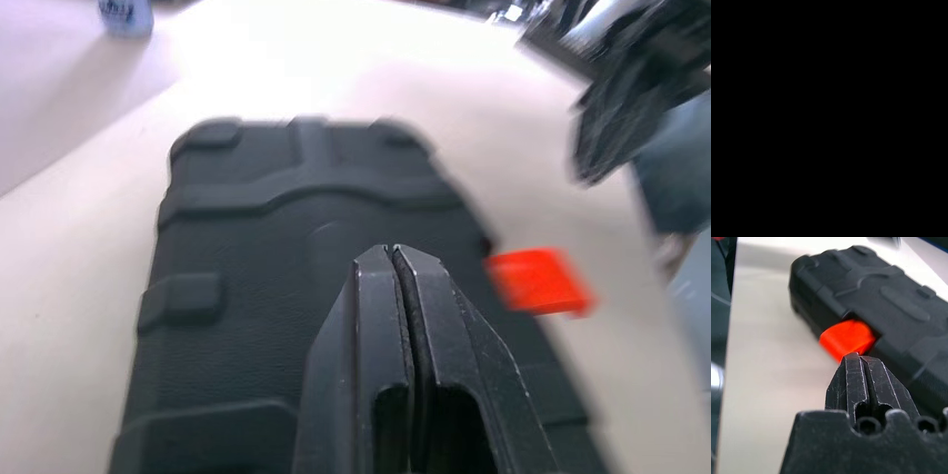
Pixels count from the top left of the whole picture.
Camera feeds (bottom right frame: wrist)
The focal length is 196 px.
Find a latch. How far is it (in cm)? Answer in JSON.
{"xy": [846, 338], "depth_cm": 15.2}
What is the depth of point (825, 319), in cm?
18.2
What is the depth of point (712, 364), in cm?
36.9
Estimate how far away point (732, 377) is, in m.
0.160
